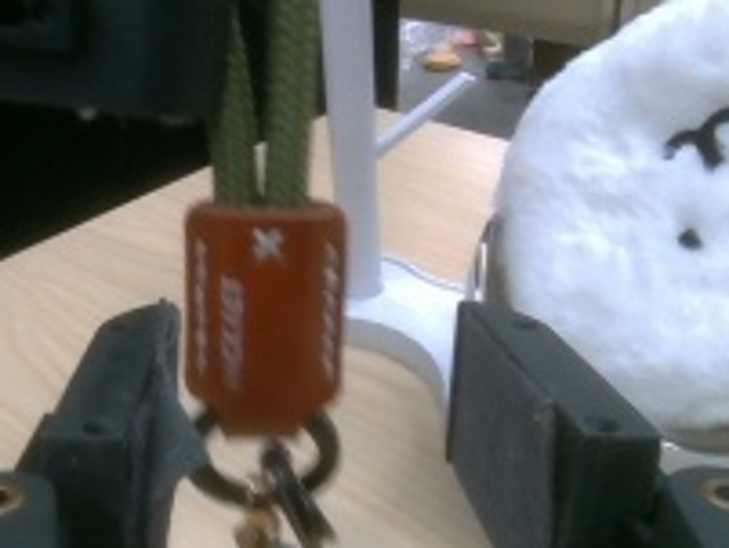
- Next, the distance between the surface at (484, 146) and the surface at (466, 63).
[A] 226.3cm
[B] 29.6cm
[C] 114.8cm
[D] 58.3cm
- A
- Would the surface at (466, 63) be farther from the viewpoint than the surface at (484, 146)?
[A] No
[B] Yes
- B
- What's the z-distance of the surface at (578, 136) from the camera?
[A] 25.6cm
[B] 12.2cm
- A
